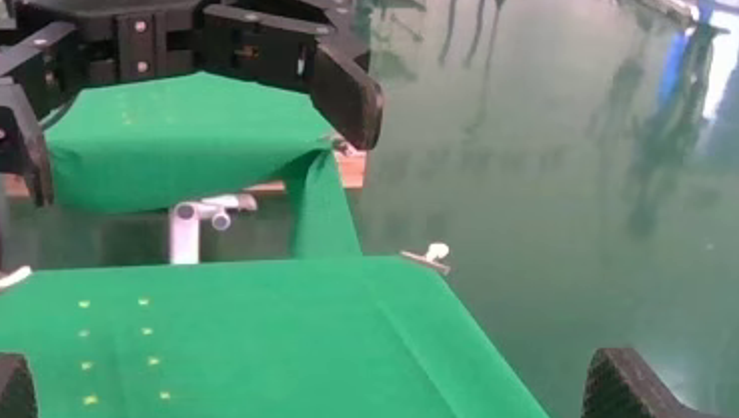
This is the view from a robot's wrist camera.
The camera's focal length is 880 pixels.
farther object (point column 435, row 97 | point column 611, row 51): Point column 611, row 51.
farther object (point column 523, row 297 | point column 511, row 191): Point column 511, row 191.
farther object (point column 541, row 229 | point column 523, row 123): Point column 523, row 123.
